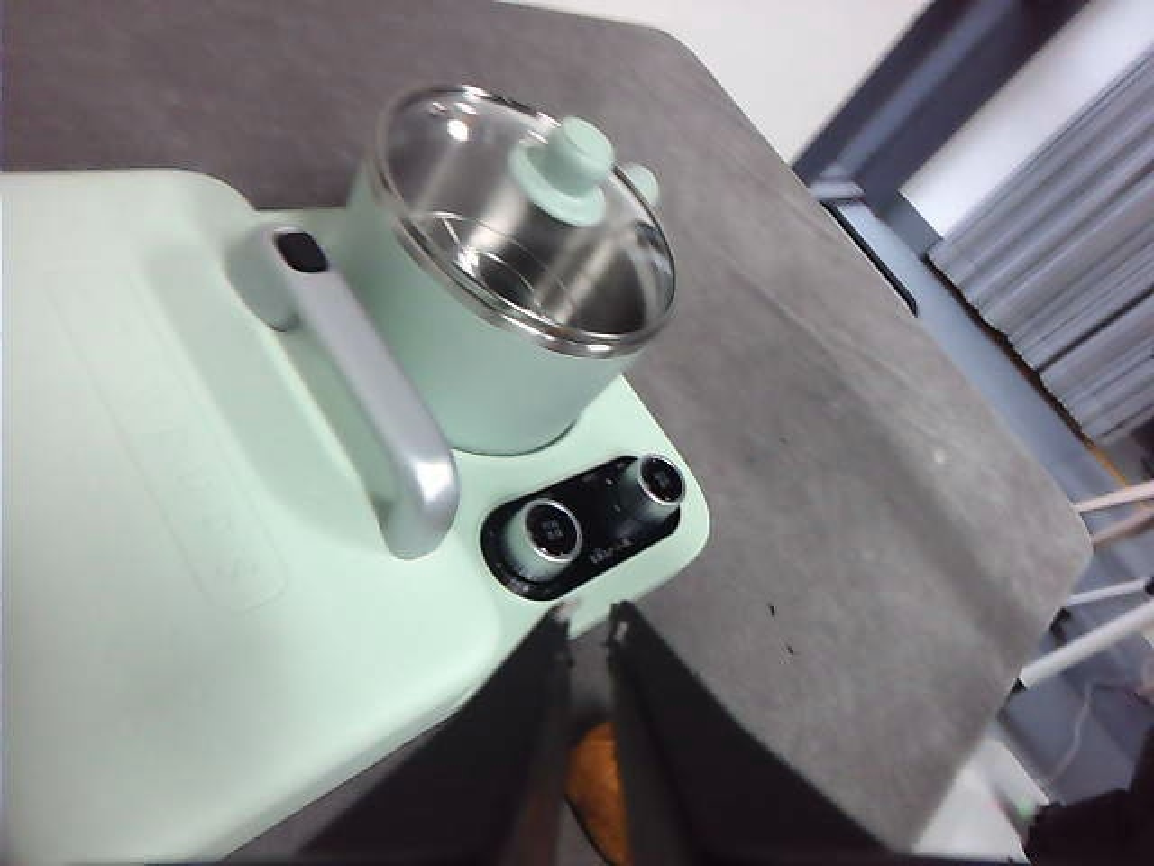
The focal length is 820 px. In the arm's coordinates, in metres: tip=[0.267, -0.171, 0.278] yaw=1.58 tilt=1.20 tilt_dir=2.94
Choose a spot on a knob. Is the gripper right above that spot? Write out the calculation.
Knob: at (543, 533)
Where the gripper would land: below the picture
Error right in the picture ≈ 0.063 m
Error up in the picture ≈ 0.160 m
Picture right, in the arm's axes = (cos(yaw), sin(yaw)) = (cos(1.58), sin(1.58)) = (-0.009, 1.000)
Picture up, in the arm's axes = (-sin(yaw), cos(yaw)) = (-1.000, -0.009)
Move = error right × picture right + error up × picture up = 0.063 × (-0.009, 1.000) + 0.160 × (-1.000, -0.009) = (-0.161, 0.062) m
Goal = tip + move = (0.267, -0.171) + (-0.161, 0.062) = (0.106, -0.109) m
Length of the move = √((-0.161)² + 0.062²) = 0.173 m
Lined up (within 0.02 m)? 0.173 ≥ 0.02, so no
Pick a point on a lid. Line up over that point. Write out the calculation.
Lid: at (511, 199)
Where the gripper would land: below the picture
Error right in the picture ≈ 0.007 m
Error up in the picture ≈ 0.286 m
Picture right, in the arm's axes = (cos(yaw), sin(yaw)) = (cos(1.58), sin(1.58)) = (-0.009, 1.000)
Picture up, in the arm's axes = (-sin(yaw), cos(yaw)) = (-1.000, -0.009)
Move = error right × picture right + error up × picture up = 0.007 × (-0.009, 1.000) + 0.286 × (-1.000, -0.009) = (-0.286, 0.004) m
Goal = tip + move = (0.267, -0.171) + (-0.286, 0.004) = (-0.019, -0.167) m
Length of the move = √((-0.286)² + 0.004²) = 0.286 m
Lined up before the move (within 0.02 m)? 0.286 ≥ 0.02, so no
